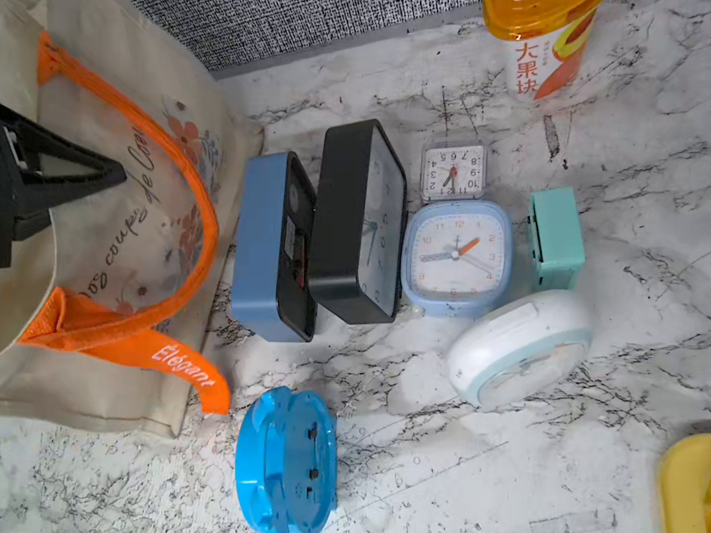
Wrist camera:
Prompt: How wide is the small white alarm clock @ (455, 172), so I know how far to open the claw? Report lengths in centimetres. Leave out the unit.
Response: 5.9

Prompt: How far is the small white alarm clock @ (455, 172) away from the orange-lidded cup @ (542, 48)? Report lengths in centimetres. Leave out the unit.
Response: 11.0

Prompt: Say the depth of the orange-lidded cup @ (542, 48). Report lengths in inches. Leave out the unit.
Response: 14.6

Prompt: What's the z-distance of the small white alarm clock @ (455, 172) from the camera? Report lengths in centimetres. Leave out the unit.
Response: 41.9

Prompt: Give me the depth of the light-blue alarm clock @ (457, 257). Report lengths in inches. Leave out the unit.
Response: 15.4

